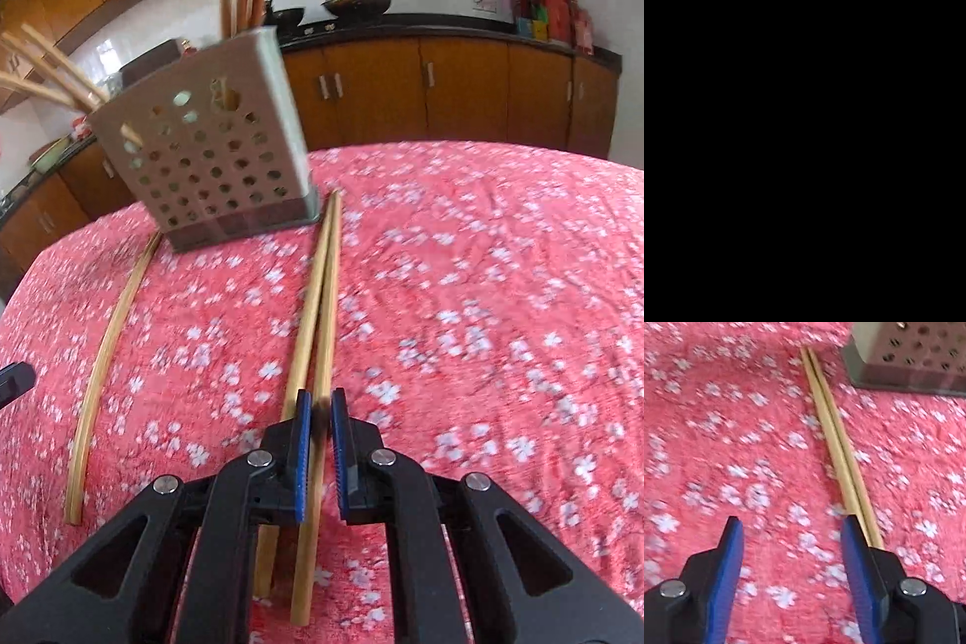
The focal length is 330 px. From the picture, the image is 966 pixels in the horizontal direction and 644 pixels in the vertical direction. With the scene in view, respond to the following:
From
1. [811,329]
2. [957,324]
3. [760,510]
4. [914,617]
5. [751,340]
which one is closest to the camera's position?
[914,617]

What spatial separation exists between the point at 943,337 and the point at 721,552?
21.8 centimetres

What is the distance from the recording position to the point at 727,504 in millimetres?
174

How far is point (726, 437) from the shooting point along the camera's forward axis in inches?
7.81

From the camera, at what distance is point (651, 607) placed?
0.227ft

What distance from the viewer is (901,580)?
0.083 m

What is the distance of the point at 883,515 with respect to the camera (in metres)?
0.189

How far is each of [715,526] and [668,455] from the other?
54mm

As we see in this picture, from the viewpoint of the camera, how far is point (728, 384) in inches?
8.87

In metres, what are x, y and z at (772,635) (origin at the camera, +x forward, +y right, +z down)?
(0.141, -0.014, 0.070)

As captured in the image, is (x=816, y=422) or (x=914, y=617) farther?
(x=816, y=422)

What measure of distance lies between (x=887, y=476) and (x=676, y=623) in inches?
6.41

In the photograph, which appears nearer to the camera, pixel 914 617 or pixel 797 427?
pixel 914 617

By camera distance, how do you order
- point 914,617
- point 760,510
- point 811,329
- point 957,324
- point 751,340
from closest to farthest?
point 914,617
point 760,510
point 957,324
point 751,340
point 811,329

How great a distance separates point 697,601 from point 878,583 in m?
0.046

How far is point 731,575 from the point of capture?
0.095m

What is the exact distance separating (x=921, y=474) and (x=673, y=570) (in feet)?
0.529

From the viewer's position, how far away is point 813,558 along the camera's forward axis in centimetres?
16.7

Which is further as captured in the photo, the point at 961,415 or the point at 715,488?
the point at 961,415

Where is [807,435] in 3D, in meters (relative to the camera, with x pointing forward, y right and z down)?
(0.212, 0.002, -0.031)

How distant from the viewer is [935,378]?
25.2 cm

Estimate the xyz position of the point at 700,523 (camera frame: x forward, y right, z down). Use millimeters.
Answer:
(164, -53, 21)
